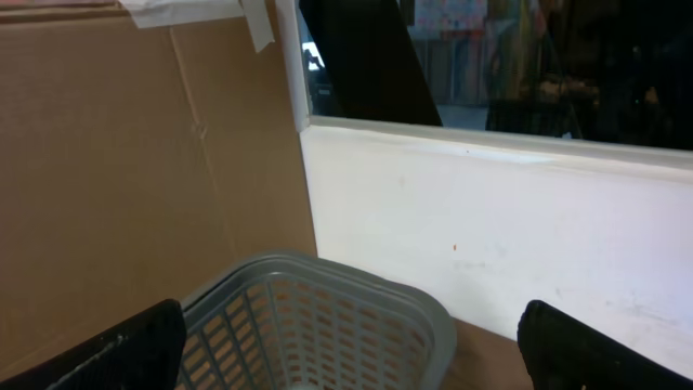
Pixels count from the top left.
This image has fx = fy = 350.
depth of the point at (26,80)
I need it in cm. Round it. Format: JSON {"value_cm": 38}
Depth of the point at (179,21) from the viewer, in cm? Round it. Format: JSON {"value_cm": 50}
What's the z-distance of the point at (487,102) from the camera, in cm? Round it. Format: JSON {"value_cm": 56}
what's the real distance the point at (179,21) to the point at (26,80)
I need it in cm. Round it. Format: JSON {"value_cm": 21}
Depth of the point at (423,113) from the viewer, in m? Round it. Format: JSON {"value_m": 0.63}
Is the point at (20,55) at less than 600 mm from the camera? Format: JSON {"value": true}
